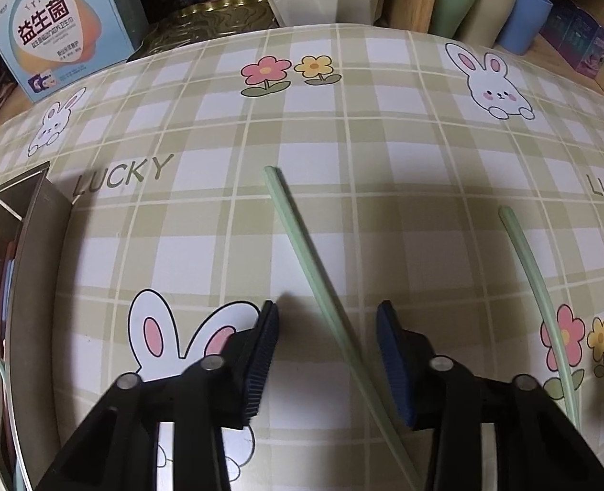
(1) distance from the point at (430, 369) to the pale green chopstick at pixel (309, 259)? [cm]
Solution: About 8.1cm.
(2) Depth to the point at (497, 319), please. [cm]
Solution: About 12.1cm.
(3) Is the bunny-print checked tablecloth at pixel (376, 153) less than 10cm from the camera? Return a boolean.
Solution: False
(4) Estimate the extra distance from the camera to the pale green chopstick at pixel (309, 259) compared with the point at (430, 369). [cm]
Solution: About 6.9cm.
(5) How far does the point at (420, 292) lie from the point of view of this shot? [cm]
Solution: About 13.1cm.
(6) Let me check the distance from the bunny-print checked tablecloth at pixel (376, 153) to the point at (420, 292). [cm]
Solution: About 8.5cm.
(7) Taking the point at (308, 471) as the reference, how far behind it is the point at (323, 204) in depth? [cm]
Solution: About 5.1cm.
